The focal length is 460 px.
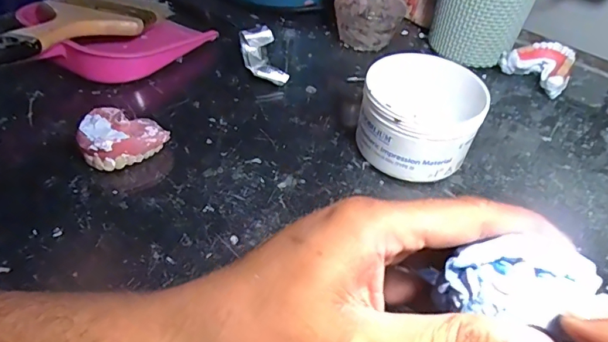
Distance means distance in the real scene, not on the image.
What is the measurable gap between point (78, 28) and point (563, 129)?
441 millimetres

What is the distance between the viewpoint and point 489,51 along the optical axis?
1.528 feet

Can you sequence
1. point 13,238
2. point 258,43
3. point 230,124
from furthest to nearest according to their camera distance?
point 258,43 > point 230,124 > point 13,238

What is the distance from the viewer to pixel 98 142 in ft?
1.055

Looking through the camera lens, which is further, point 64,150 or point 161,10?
point 161,10

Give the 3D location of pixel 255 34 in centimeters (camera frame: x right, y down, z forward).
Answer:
(-4.8, -13.4, 44.9)

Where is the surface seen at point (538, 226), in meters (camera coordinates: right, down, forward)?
(0.092, 0.022, 0.180)

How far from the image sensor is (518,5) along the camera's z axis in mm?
433

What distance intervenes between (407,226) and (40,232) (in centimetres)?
24.4

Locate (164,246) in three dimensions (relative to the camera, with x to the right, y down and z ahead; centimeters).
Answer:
(-9.0, 4.9, 29.7)

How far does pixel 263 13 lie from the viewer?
0.524 metres

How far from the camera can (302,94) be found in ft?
1.394

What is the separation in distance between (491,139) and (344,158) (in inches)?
5.43

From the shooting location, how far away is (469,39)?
0.458m

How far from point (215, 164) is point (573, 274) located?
25.1 centimetres

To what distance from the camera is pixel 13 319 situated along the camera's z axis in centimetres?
17.9

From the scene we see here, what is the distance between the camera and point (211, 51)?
0.469m

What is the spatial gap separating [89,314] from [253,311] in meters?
0.066

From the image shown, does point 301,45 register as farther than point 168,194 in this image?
Yes

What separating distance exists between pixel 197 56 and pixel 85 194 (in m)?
0.200

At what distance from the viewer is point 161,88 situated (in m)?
0.416

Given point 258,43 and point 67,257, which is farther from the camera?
point 258,43

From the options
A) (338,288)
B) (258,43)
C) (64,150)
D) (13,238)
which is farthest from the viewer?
(258,43)
